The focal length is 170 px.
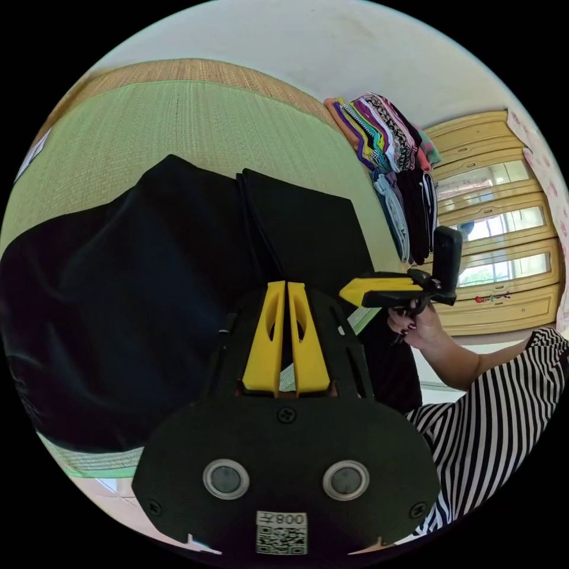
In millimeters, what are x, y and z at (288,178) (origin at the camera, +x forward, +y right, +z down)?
(322, 3, -249)

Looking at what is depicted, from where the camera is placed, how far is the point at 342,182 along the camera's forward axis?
472 mm

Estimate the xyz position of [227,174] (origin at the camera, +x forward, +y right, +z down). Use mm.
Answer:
(236, -104, -200)

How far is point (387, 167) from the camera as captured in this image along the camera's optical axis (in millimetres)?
652

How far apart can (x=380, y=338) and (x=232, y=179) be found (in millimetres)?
538

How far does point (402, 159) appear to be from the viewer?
0.594m

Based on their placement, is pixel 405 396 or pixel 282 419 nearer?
pixel 282 419

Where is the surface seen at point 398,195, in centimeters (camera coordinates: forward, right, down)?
(61.0, 52.0, -44.5)

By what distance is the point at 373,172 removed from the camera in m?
0.669

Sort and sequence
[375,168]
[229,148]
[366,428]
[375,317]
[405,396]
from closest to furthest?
[366,428]
[229,148]
[405,396]
[375,317]
[375,168]

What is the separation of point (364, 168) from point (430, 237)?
47.7 cm

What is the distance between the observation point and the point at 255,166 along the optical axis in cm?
27.3

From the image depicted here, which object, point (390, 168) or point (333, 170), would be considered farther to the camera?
point (390, 168)

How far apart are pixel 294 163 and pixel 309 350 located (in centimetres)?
43.5

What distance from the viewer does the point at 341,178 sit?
0.472 metres

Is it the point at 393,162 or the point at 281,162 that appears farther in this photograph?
the point at 393,162

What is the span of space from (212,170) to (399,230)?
2.684 ft

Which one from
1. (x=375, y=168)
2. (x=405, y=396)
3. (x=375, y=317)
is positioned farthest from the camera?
(x=375, y=168)

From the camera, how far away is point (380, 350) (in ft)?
1.399

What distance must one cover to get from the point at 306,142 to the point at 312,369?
1.913 ft

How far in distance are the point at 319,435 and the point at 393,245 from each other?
87.2 cm

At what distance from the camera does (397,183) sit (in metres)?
0.588

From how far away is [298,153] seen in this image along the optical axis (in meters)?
0.357
